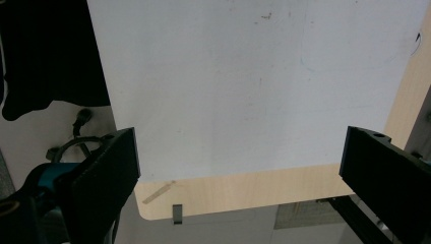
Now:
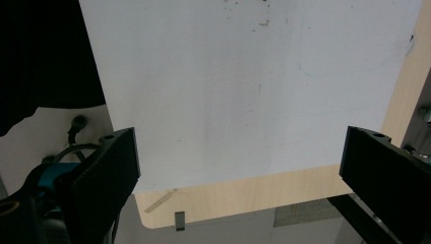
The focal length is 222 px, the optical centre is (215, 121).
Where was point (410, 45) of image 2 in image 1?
[416, 44]
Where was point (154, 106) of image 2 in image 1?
[154, 95]
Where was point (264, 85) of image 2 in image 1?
[265, 79]
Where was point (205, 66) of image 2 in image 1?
[207, 57]
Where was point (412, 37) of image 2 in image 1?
[418, 35]
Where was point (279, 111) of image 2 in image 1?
[279, 106]
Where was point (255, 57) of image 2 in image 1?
[257, 50]
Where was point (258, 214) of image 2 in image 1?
[259, 215]
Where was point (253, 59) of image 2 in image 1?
[255, 52]
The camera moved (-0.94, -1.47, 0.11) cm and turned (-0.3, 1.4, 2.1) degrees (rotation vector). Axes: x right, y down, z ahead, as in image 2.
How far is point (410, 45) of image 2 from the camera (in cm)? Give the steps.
Same point in image 1: (416, 44)
Lens distortion: small
Corrected for the turn = (416, 44) rotated by (0.3, -1.4, -2.1) degrees = (404, 37)
Disparity in y = 37 − 45 = -8 px, too small to triangulate
Estimated depth ≈ 38.8 cm
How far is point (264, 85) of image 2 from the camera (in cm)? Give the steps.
Same point in image 1: (265, 79)
Lens distortion: small
Corrected for the turn = (265, 79) rotated by (0.3, -1.4, -2.1) degrees = (258, 76)
Disparity in y = 76 − 85 = -9 px, too small to triangulate
Estimated depth ≈ 35.6 cm
